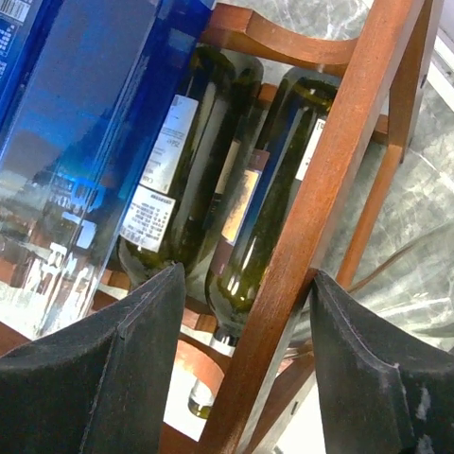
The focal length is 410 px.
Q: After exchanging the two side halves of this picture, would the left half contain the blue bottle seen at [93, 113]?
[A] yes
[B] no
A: B
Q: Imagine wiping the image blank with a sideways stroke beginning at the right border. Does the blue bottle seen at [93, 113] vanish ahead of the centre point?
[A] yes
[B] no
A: B
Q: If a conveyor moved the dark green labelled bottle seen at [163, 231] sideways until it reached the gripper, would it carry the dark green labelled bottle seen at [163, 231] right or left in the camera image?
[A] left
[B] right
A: B
